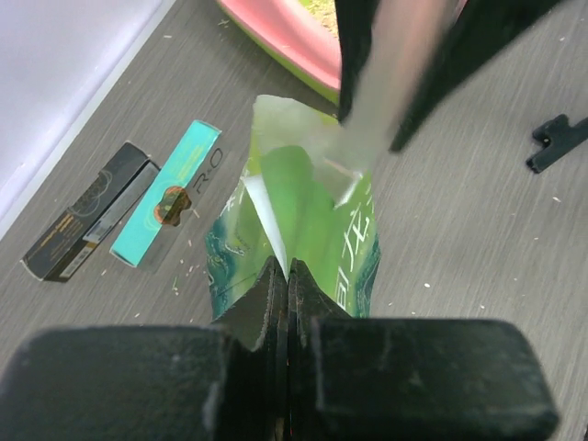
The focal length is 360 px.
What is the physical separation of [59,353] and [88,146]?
21.86 inches

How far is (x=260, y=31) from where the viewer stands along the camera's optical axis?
16.75 inches

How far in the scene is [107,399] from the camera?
0.030 meters

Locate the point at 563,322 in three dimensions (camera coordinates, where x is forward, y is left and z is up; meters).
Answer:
(0.383, -0.289, -0.107)

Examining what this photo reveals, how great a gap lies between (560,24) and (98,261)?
68.9 cm

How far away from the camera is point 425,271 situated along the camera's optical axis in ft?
1.349

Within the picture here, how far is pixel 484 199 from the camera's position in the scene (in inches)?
16.85

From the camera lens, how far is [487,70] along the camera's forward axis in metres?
0.477

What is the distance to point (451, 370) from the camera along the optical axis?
32 mm

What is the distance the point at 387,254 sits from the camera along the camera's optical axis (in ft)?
1.381

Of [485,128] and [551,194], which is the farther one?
[485,128]

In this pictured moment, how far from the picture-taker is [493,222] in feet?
1.376

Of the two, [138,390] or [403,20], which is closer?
[138,390]

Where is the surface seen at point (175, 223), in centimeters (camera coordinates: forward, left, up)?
(43.9, 14.5, -0.1)

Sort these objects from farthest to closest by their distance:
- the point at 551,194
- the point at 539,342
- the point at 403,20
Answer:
the point at 551,194
the point at 539,342
the point at 403,20

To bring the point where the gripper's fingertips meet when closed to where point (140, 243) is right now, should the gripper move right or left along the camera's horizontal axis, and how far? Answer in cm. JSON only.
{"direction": "left", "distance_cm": 17.1}

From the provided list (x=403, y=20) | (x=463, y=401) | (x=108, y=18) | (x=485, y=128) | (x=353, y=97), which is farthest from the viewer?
(x=108, y=18)

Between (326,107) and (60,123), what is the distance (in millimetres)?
388

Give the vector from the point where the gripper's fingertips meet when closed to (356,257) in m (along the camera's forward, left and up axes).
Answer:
(0.096, -0.045, -0.006)

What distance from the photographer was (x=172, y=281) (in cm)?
43.8

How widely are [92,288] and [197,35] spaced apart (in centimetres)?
39.2

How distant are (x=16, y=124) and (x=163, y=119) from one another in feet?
0.614

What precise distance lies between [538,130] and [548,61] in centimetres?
11.1

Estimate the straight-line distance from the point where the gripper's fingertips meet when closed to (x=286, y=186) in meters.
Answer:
0.033

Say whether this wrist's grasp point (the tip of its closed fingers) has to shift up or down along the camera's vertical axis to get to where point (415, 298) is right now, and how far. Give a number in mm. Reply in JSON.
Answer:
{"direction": "down", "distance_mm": 67}

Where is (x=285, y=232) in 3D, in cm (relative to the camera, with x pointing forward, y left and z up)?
(14.1, 0.4, -0.4)

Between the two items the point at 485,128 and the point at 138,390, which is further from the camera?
the point at 485,128
